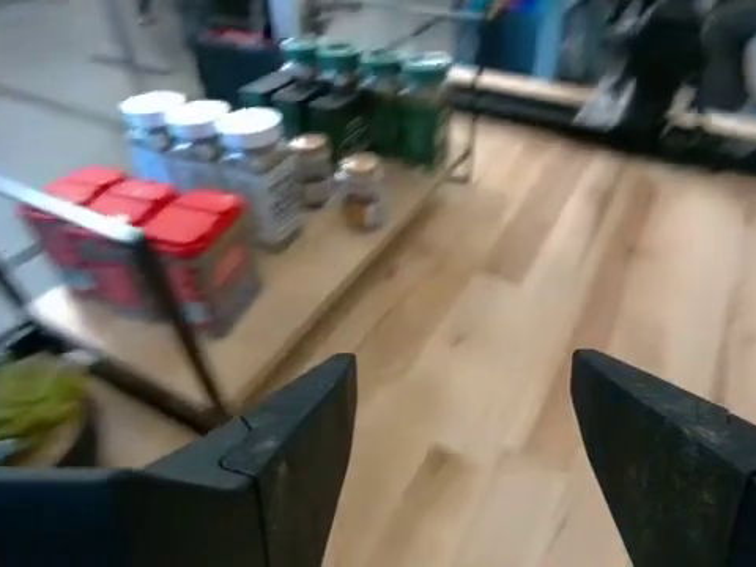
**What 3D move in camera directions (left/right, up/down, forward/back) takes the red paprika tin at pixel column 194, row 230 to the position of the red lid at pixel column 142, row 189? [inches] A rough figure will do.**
left by 2 in, up by 1 in and forward by 1 in

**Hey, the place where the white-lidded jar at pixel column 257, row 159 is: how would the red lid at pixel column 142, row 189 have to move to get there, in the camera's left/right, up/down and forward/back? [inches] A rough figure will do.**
right by 3 in, up by 1 in and forward by 1 in

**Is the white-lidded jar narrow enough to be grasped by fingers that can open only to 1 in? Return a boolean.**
false

